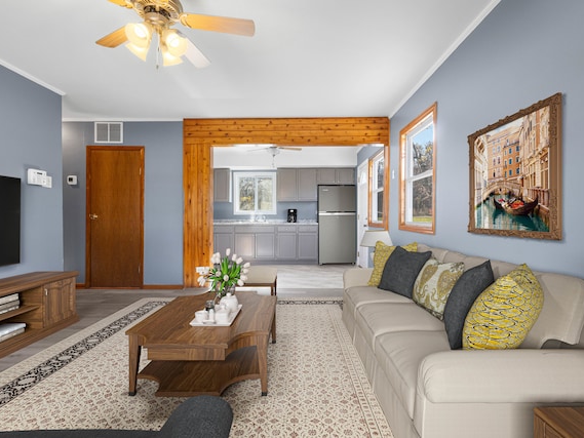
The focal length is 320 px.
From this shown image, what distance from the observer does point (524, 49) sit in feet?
6.37

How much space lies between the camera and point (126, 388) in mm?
2070

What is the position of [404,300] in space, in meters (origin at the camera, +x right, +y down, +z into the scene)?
(0.92, 0.66, 2.57)

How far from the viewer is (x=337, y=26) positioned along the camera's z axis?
251 centimetres

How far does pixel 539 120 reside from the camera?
1803 mm

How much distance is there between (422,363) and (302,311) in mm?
2529

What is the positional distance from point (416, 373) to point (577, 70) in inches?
67.0

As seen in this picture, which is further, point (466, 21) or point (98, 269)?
point (98, 269)

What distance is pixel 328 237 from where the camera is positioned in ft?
24.1

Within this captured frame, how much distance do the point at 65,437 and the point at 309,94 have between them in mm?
3817

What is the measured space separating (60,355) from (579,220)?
11.9 ft

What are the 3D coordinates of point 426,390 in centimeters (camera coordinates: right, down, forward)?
(53, 67, 123)

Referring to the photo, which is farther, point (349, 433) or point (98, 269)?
point (98, 269)

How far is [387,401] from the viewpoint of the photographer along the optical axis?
68.7 inches

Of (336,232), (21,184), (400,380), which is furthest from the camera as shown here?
(336,232)

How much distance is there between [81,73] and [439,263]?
13.1 ft

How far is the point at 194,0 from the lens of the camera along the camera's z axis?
87.3 inches

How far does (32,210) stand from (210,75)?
2420 millimetres

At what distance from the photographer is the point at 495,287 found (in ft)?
4.90

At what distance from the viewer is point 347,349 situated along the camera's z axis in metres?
2.66

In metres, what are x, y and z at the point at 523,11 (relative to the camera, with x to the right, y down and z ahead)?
(1.44, -1.29, 1.95)

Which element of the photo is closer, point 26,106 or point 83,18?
point 83,18

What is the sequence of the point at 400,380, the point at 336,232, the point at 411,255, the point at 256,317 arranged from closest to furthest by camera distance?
the point at 400,380
the point at 256,317
the point at 411,255
the point at 336,232
